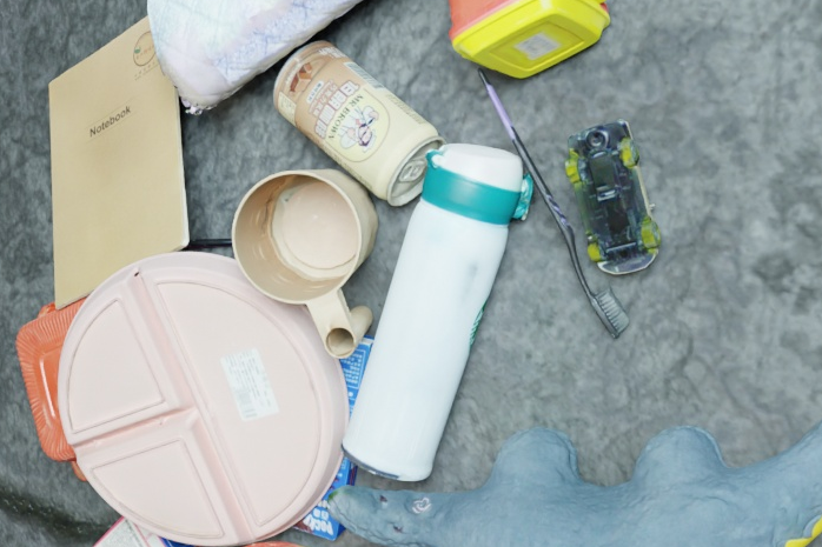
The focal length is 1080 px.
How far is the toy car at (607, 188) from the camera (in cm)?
65.7
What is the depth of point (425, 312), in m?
0.686
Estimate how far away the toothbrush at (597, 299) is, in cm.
67.1
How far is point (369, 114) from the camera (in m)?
0.702
